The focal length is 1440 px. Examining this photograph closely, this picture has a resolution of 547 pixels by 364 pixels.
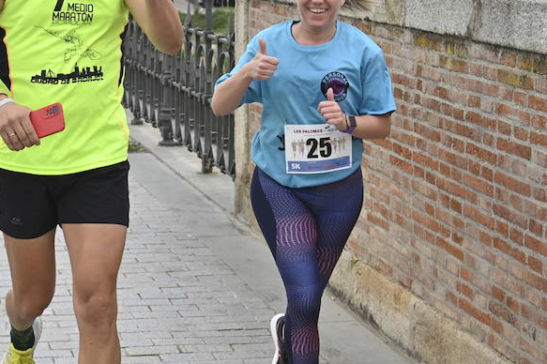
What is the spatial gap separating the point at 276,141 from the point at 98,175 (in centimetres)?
88

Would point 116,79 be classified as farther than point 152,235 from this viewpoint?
No

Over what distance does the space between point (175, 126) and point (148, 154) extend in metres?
0.41

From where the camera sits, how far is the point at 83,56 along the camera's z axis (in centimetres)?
452

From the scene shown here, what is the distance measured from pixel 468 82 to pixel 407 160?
0.81 meters

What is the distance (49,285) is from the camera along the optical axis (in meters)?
4.91

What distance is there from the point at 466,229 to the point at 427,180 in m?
0.49

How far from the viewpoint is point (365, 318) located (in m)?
6.98

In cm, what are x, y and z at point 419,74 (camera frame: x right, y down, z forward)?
(64, -47, 637)

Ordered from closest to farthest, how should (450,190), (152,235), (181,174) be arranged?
(450,190) → (152,235) → (181,174)

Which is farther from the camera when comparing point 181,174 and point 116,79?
point 181,174

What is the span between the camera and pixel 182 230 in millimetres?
9039

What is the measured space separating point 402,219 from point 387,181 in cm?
26

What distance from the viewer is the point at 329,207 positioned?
5.23 metres

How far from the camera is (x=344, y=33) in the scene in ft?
17.1

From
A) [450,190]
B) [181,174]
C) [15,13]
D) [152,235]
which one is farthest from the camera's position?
[181,174]

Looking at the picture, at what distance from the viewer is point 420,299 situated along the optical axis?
636 centimetres

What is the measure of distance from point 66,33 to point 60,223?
2.08ft

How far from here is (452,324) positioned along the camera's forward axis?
19.6 ft

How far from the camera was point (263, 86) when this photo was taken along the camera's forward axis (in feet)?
17.1

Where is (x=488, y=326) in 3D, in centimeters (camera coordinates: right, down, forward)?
(82, 55, 565)

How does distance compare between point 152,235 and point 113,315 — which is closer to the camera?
point 113,315

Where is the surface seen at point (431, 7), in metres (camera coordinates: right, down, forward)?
(0.67, -0.74, 6.15)
